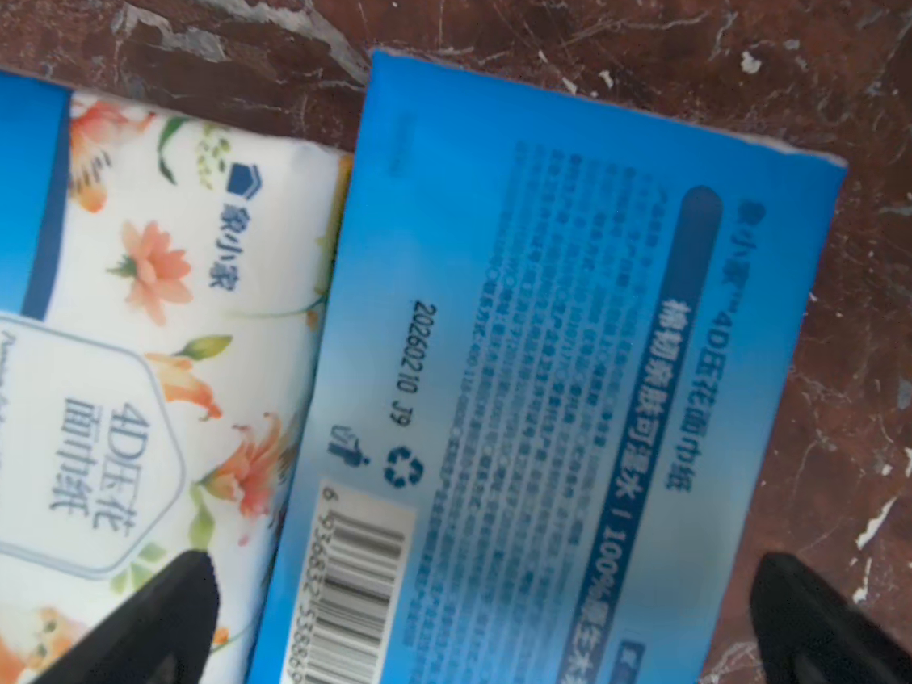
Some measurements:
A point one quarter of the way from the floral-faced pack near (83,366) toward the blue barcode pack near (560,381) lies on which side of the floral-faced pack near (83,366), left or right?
right

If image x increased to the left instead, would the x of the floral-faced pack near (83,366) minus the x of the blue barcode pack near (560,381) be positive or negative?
positive

